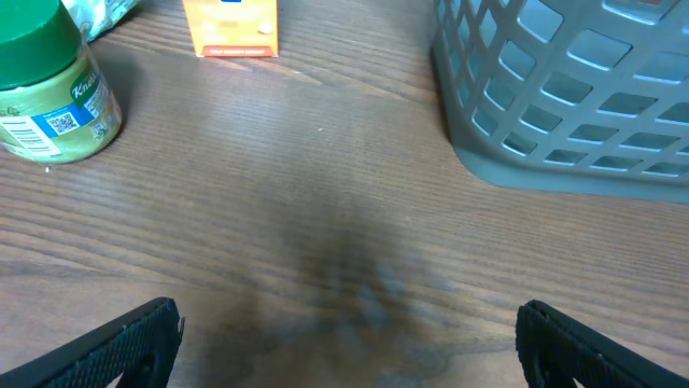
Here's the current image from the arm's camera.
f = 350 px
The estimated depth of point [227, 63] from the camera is 289 millimetres.
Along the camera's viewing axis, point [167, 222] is 206 millimetres out.
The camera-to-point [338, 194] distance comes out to 234 millimetres.
